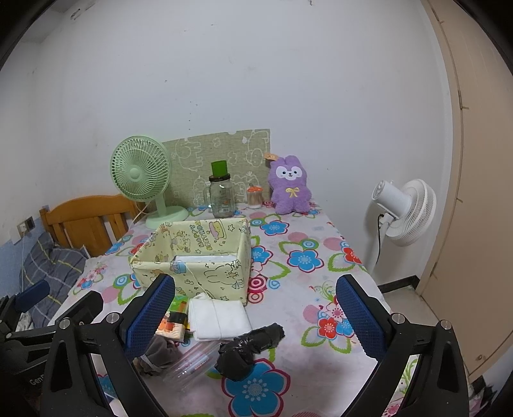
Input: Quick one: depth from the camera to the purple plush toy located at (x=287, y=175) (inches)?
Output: The purple plush toy located at (x=287, y=175) sits about 25.2 inches away.
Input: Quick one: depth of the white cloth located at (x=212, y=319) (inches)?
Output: The white cloth located at (x=212, y=319) sits about 9.4 inches away.
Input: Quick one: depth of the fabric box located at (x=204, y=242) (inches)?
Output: The fabric box located at (x=204, y=242) sits about 16.5 inches away.
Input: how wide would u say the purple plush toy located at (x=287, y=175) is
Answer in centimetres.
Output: Maybe 11.6 centimetres.
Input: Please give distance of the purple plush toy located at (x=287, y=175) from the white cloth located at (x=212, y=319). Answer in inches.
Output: 20.3 inches
